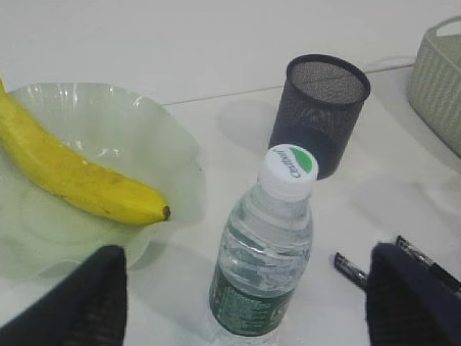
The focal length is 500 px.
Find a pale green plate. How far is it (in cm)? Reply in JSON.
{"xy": [26, 231], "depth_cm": 42.4}
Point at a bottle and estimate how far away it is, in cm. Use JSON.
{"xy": [263, 256], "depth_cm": 30.3}
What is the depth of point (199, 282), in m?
0.417
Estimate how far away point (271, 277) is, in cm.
31.2
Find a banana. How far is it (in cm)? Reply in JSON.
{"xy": [61, 171], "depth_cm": 43.6}
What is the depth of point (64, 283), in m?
0.098
